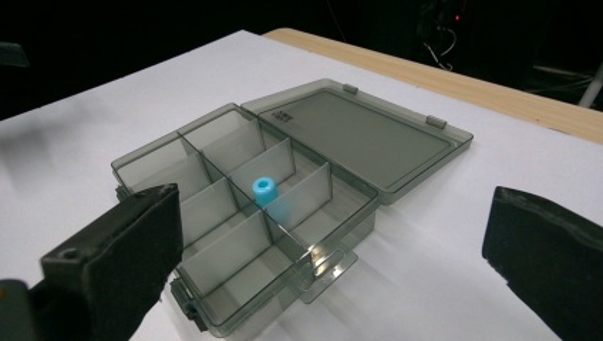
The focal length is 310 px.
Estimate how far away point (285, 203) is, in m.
0.223
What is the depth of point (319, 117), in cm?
35.0
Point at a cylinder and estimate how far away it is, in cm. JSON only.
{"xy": [263, 191], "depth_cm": 22.9}
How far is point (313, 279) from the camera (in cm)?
17.5
